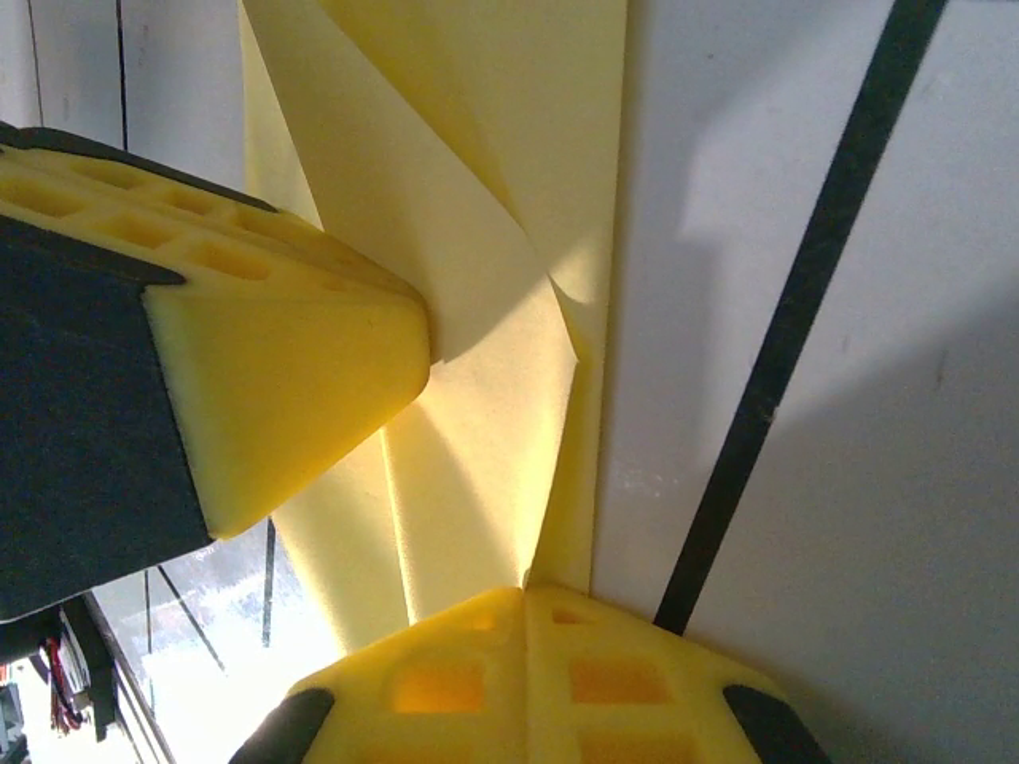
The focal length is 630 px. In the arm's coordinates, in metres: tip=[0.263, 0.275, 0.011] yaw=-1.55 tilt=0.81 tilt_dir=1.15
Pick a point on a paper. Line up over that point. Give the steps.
Paper: at (454, 126)
Spot straight below the gripper: (535, 613)
Error right in the picture ≈ -0.011 m
Error up in the picture ≈ 0.071 m
Picture right, in the arm's axes = (cos(yaw), sin(yaw)) = (cos(-1.55), sin(-1.55)) = (0.021, -1.000)
Picture up, in the arm's axes = (-sin(yaw), cos(yaw)) = (1.000, 0.021)
Move = error right × picture right + error up × picture up = -0.011 × (0.021, -1.000) + 0.071 × (1.000, 0.021) = (0.071, 0.012) m
New position = tip + move = (0.263, 0.275) + (0.071, 0.012) = (0.334, 0.287) m
Distance to move = √(0.071² + 0.012²) = 0.072 m
Lined up already (within 0.02 m)? 0.072 ≥ 0.02, so no
